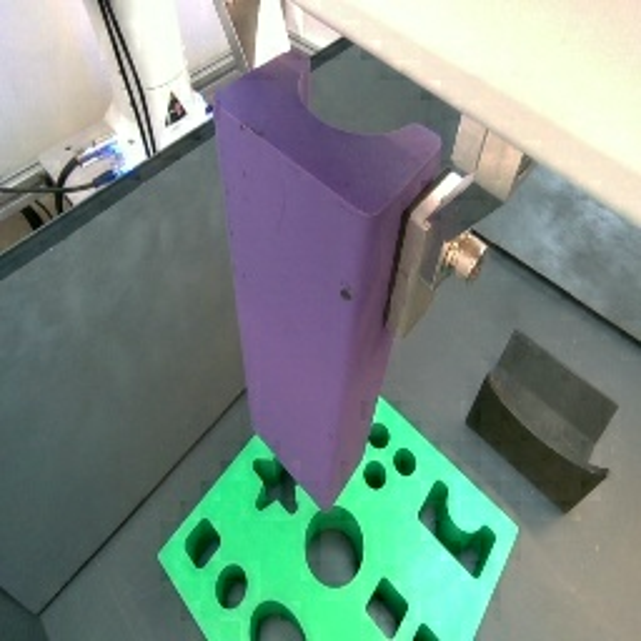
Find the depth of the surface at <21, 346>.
355 millimetres
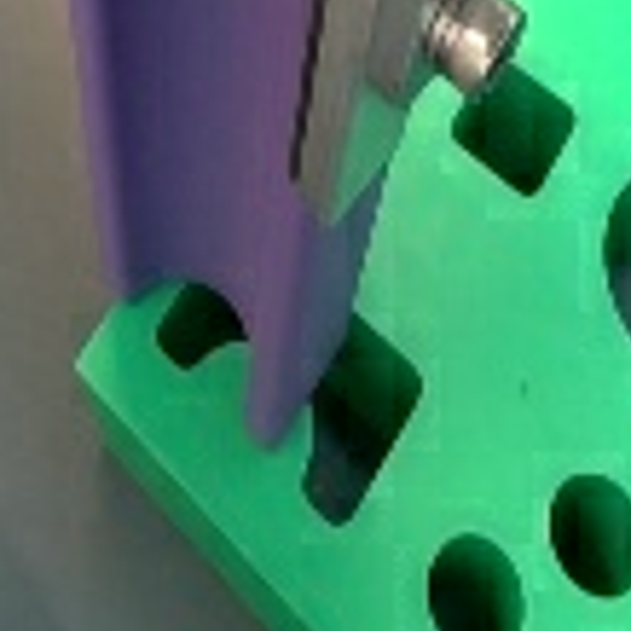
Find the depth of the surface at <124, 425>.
235 millimetres
